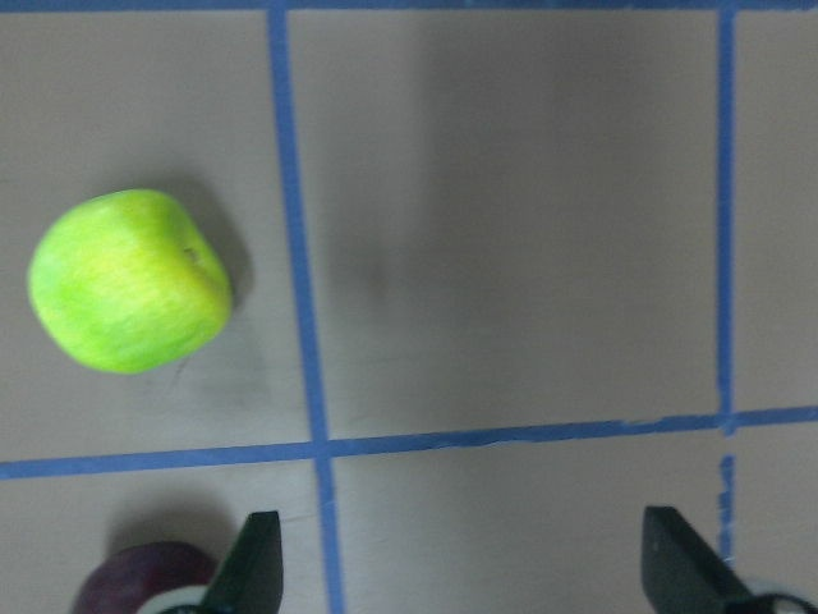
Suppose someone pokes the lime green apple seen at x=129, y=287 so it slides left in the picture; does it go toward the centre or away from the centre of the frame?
away from the centre
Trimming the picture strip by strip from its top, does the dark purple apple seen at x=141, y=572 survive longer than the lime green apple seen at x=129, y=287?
yes
